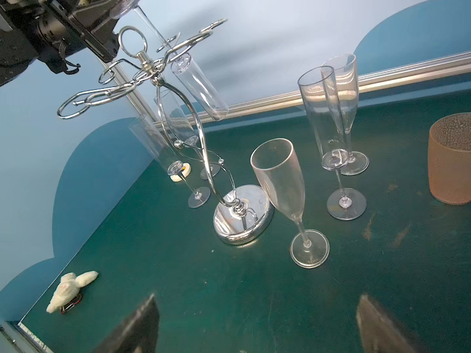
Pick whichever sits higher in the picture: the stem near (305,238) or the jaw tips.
The stem near (305,238)
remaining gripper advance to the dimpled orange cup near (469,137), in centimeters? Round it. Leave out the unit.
25
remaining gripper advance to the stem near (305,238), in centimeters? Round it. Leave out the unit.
24
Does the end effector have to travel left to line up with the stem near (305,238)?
No
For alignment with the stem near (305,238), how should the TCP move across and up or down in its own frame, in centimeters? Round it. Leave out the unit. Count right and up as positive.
(9, -17)
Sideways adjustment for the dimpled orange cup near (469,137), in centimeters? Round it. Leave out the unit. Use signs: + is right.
32
